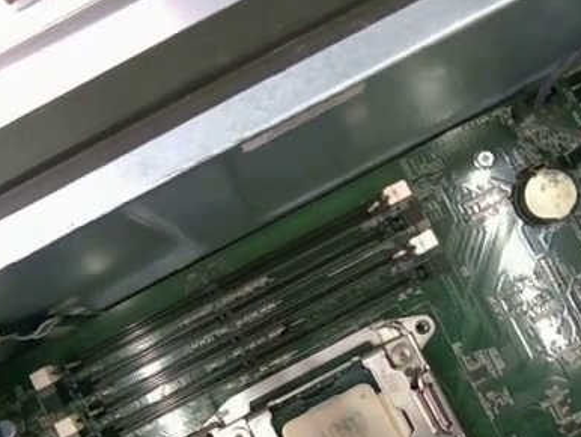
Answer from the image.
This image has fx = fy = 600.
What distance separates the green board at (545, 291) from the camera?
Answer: 23.2 centimetres
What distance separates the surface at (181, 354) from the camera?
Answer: 22.8 centimetres
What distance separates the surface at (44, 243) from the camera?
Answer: 8.6 centimetres
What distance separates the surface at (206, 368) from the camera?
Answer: 22.7 centimetres
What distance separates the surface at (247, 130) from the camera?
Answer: 8.9 centimetres
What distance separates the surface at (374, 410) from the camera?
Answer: 21.8 centimetres
